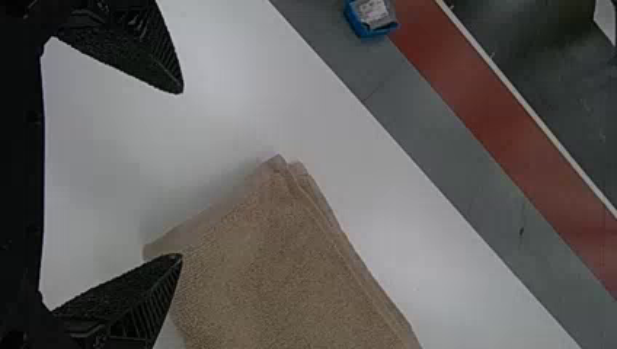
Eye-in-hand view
farther target (the surface at column 293, row 118, the surface at column 553, row 34) - The surface at column 553, row 34.
range to the surface at column 559, row 125 - 2.74 m.
the surface at column 236, row 240 depth from viewpoint - 0.26 m.
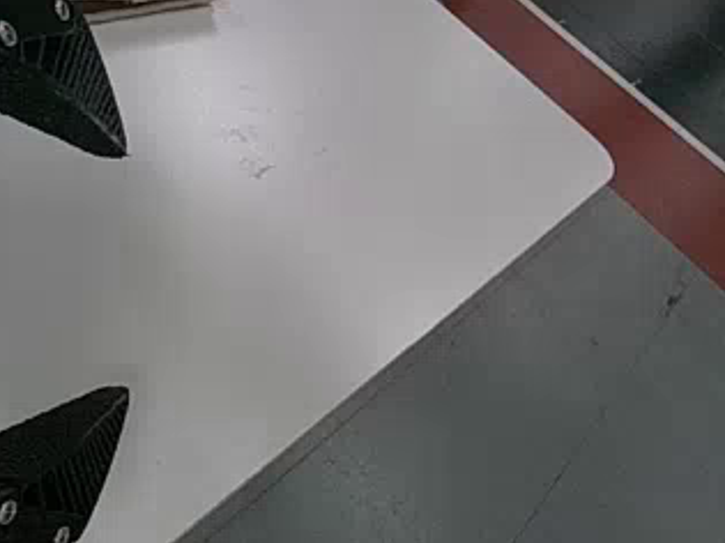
farther target (the surface at column 592, row 123, the surface at column 284, row 505) - The surface at column 592, row 123.
range to the surface at column 268, row 238 - 0.28 m.
the surface at column 254, row 54 depth from viewpoint - 0.37 m.
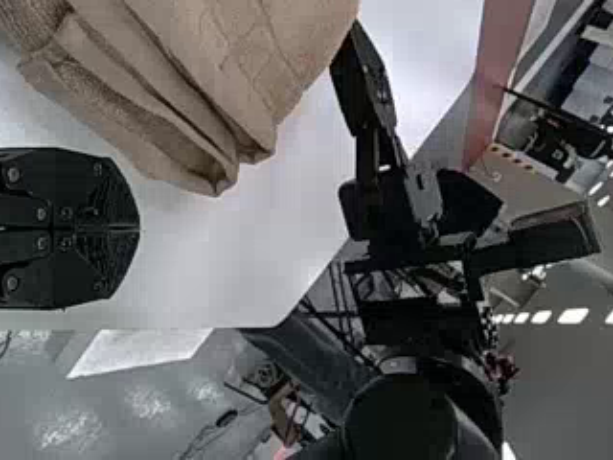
farther target (the surface at column 541, row 252, the surface at column 31, row 85) - The surface at column 541, row 252.
range to the surface at column 592, row 363 - 4.81 m.
the surface at column 420, row 73 depth from viewpoint - 0.59 m.
